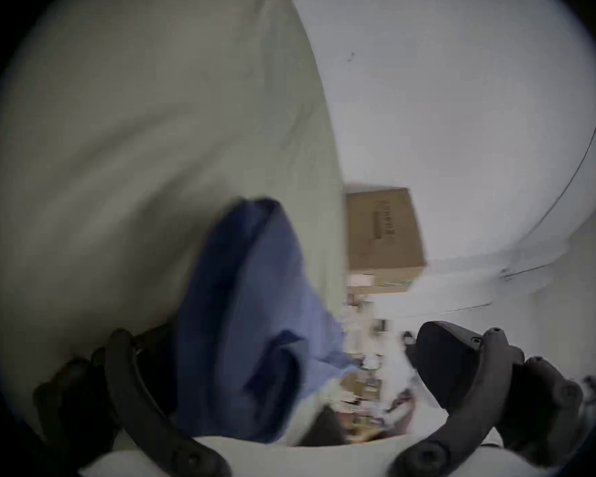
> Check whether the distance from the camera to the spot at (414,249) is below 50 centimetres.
no
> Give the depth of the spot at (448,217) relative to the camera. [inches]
approx. 53.1 inches
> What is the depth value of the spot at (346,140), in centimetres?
approx. 97.4 centimetres
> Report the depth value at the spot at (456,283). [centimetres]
approx. 245.3 centimetres
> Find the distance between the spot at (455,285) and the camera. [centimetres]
approx. 264.2 centimetres
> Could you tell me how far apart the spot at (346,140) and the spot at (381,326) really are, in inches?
approx. 122.3 inches
